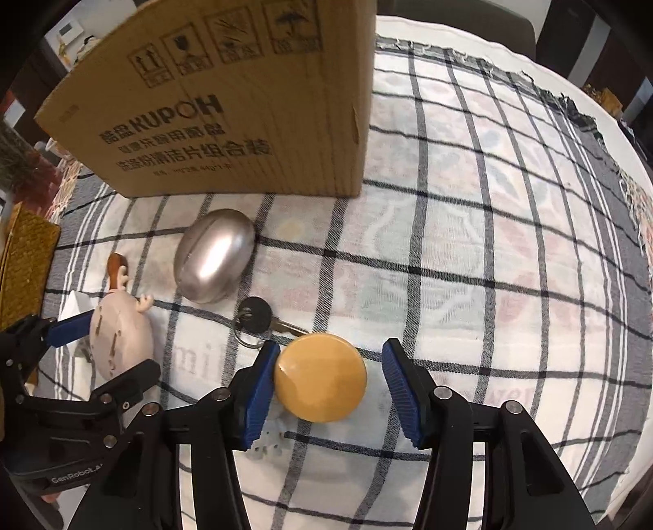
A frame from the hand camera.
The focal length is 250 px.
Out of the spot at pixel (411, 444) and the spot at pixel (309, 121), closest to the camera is the spot at pixel (309, 121).
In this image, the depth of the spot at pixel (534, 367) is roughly 123 millimeters.
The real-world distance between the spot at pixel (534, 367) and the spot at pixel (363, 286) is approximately 136 millimeters.
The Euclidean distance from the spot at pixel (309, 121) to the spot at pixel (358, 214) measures 75 millimeters.
